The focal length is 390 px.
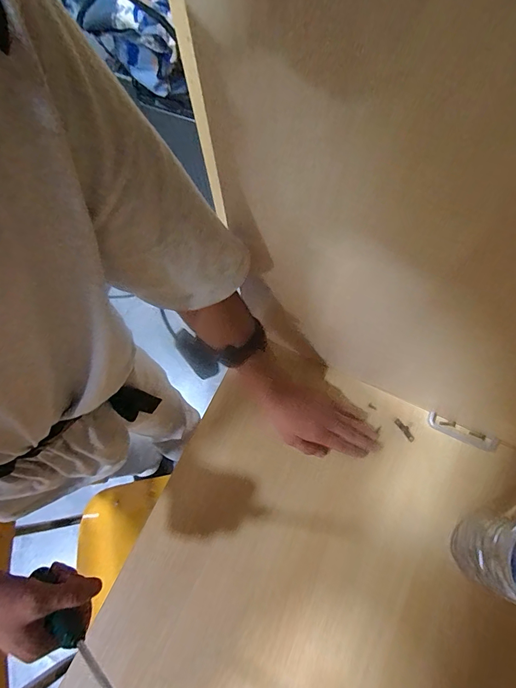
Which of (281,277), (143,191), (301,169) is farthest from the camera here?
(281,277)

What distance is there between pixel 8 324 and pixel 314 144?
0.225m

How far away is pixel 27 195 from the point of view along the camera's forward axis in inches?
7.54

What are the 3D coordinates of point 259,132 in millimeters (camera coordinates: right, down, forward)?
(1, -141, 257)

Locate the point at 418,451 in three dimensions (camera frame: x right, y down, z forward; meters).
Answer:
(0.238, 0.159, 0.574)

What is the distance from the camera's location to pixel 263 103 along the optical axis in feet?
0.775

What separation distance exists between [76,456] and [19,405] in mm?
226

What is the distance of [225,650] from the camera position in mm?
508

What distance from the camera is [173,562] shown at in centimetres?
54.2

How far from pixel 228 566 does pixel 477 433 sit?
16.25 inches

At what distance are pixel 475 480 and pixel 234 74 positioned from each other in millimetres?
587

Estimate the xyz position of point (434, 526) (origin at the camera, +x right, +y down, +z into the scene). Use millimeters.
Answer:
(244, 253, 536)

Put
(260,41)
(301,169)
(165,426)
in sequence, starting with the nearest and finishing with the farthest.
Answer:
(260,41) < (301,169) < (165,426)

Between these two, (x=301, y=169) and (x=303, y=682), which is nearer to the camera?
(x=301, y=169)

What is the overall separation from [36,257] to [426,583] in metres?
0.594

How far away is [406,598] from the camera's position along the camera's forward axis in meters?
0.519

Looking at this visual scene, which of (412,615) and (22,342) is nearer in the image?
(22,342)

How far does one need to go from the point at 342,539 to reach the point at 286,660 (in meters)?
0.163

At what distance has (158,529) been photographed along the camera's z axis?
554 mm

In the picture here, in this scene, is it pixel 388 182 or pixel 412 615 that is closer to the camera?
pixel 388 182

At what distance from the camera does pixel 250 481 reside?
1.893 feet

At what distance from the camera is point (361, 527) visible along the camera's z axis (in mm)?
544

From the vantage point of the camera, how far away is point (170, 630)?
51.1 centimetres
